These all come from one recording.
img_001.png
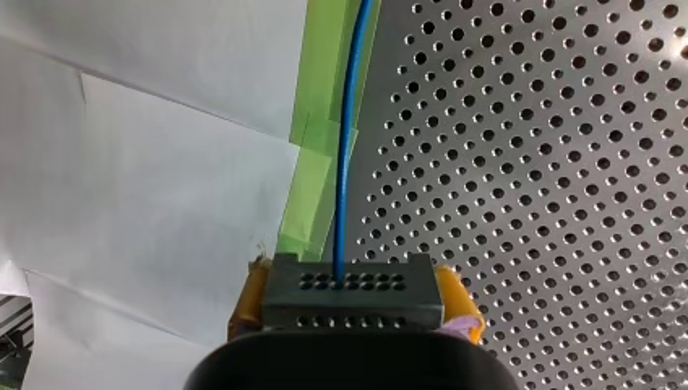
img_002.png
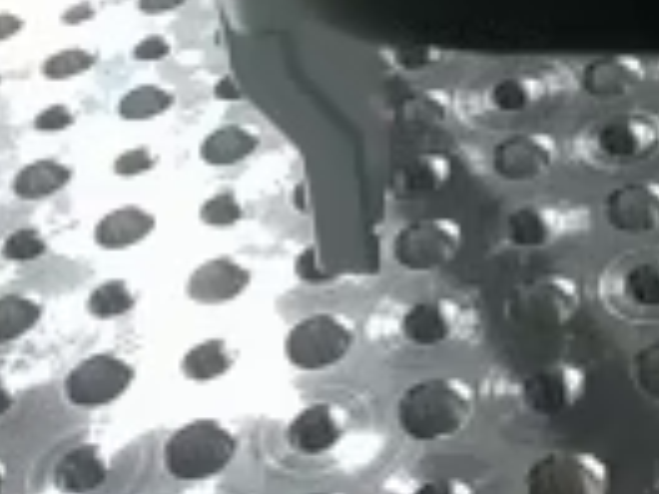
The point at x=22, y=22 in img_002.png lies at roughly 10 inches from the camera.
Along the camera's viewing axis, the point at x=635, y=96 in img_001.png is 13 inches out.
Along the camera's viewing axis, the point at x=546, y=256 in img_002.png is 8 inches out.
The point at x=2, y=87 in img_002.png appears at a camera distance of 10 inches.
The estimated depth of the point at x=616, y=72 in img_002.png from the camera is 8 inches.
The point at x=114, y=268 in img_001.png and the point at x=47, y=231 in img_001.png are 3 inches apart.
